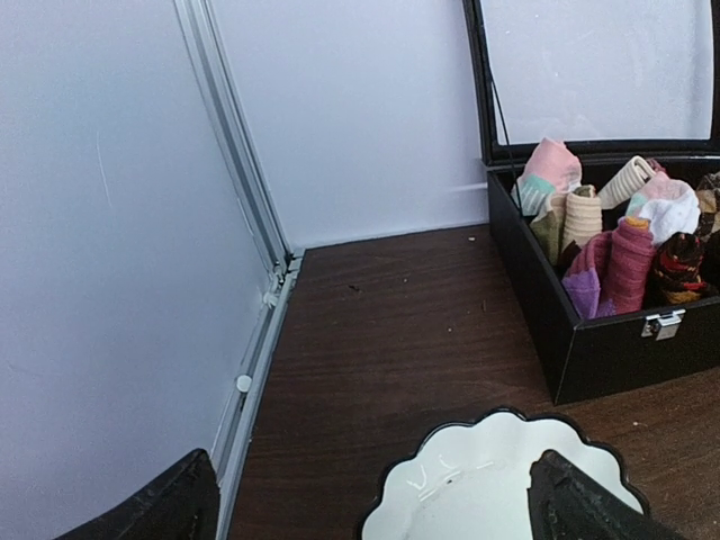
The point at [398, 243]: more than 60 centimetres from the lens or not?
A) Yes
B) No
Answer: B
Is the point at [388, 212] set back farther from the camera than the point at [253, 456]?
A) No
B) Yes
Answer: B
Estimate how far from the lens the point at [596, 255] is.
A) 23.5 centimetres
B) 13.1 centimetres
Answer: A
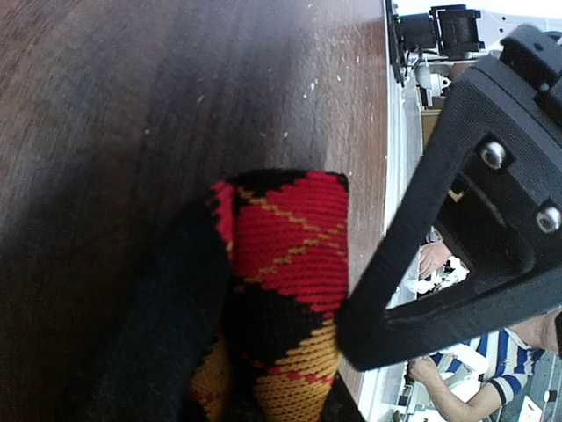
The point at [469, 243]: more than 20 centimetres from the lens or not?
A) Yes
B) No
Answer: B
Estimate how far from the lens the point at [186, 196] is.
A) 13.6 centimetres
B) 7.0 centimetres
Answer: B
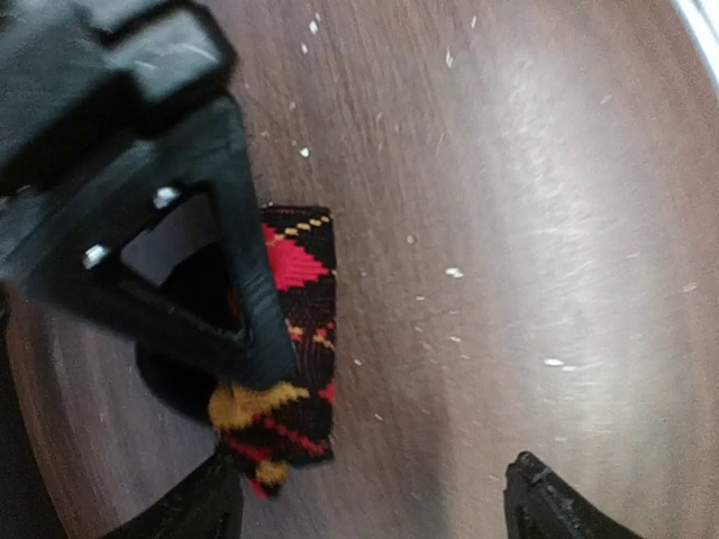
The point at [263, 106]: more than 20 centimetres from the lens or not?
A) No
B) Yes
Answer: A
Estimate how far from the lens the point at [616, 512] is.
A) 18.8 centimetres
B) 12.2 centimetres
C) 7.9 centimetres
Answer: B
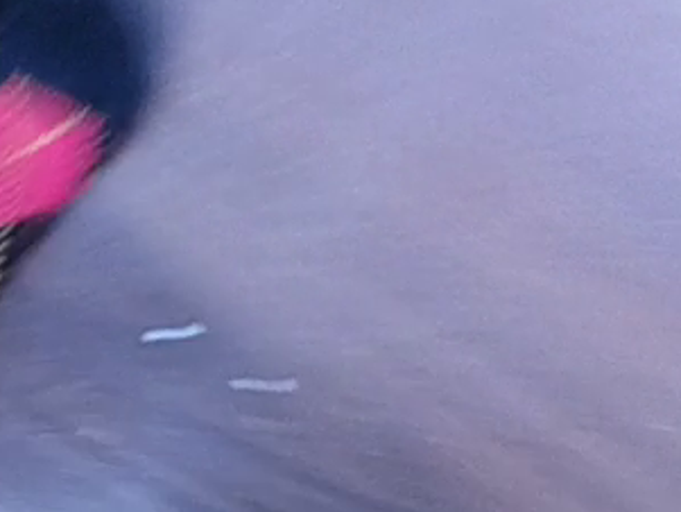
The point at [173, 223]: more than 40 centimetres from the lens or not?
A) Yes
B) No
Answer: B
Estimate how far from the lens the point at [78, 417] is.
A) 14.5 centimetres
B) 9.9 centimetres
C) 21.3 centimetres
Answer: A
